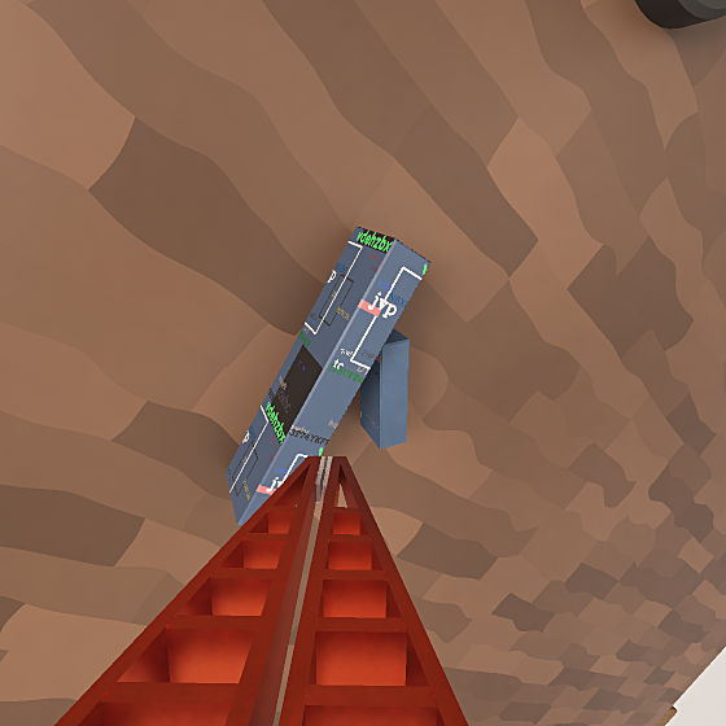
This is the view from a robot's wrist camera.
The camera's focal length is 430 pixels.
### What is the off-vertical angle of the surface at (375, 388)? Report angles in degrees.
~2 degrees

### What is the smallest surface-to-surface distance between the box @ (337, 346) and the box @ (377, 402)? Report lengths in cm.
~0.6 centimetres

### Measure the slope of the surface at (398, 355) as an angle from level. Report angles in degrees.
~0 degrees

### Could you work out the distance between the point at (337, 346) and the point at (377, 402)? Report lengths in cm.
~4.7 centimetres

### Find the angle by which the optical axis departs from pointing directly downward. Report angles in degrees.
~34 degrees

